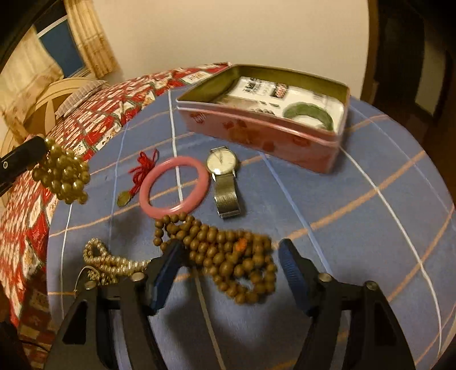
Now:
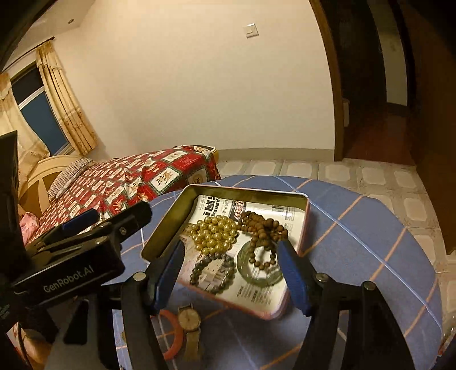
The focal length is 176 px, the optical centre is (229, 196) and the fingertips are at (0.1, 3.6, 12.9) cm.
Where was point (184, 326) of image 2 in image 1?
[214, 169]
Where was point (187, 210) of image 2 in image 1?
[227, 86]
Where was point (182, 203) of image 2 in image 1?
[221, 81]
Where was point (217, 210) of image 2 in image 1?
[258, 88]
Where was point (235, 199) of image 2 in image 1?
[278, 82]
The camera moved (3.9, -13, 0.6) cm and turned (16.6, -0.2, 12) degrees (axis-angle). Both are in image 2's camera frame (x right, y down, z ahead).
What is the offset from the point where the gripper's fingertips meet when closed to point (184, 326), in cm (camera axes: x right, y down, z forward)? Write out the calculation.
In image 1: (214, 169)
Lens distortion: too large to triangulate
Estimated depth: about 16.3 cm
Right of the camera: about -5.4 cm
Down from the camera: about 15.7 cm
Offset = (right, down, depth) - fingertips = (-5.4, 15.7, 16.3) - (0.1, 3.6, 12.9) = (-5.5, 12.1, 3.4) cm
Is that point where the fingertips would close? no
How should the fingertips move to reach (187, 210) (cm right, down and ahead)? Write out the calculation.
In image 1: (227, 86)
Lens distortion: too large to triangulate
Estimated depth: about 30.2 cm
Right of the camera: about -7.4 cm
Down from the camera: about 2.6 cm
Offset = (right, down, depth) - fingertips = (-7.4, 2.6, 30.2) - (0.1, 3.6, 12.9) = (-7.5, -1.0, 17.3) cm
Is that point where the fingertips would close? no
